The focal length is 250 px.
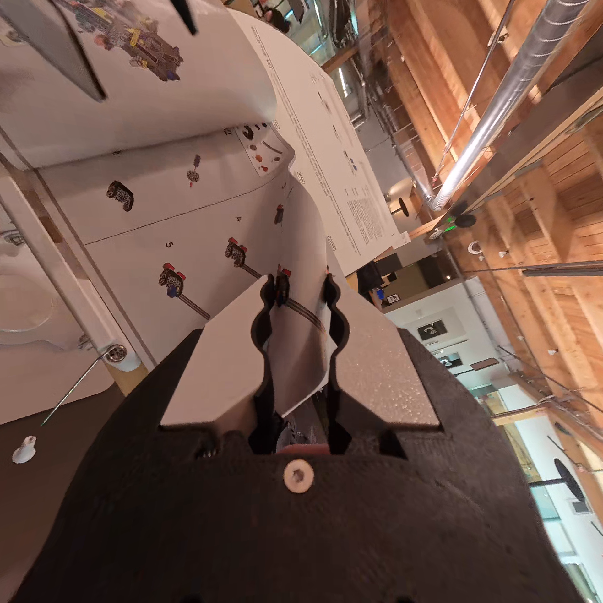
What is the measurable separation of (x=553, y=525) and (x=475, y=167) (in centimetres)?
683.2

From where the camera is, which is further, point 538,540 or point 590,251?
point 590,251

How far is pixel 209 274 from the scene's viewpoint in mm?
205

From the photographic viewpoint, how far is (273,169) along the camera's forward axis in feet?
0.788

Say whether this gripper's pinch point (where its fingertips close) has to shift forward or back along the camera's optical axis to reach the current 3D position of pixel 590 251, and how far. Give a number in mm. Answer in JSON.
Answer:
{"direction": "forward", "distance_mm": 3104}

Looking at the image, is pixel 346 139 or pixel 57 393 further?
pixel 346 139

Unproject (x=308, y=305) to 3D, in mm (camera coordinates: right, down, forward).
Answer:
(4, 2, 129)

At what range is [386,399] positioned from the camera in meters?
0.068

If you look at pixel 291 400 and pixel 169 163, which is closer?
pixel 291 400

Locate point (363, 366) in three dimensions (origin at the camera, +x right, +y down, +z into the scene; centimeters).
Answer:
(1.9, 2.0, 7.8)

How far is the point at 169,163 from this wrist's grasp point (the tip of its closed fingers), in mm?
150

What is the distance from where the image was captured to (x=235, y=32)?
0.211 m

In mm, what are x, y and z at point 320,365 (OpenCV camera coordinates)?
(9, 32, 127)

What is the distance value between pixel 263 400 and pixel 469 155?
446.1 centimetres

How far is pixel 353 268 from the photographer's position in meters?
0.281

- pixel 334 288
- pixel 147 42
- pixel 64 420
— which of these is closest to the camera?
pixel 334 288

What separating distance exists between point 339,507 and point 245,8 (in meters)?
2.698

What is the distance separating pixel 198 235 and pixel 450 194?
5.783 meters

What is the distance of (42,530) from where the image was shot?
0.223 meters

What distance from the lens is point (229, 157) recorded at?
0.732 ft

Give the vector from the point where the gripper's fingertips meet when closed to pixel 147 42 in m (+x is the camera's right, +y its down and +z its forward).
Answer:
(-0.110, -0.170, 0.028)

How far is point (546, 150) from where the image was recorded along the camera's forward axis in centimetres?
303.3

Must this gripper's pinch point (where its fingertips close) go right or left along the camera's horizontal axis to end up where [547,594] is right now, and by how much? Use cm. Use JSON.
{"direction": "right", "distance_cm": 3.7}

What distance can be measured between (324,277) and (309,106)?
0.272 m

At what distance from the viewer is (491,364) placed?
3678 mm

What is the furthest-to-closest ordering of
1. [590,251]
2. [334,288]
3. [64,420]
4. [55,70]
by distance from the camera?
1. [590,251]
2. [64,420]
3. [55,70]
4. [334,288]

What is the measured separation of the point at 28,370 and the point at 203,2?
1.226 ft
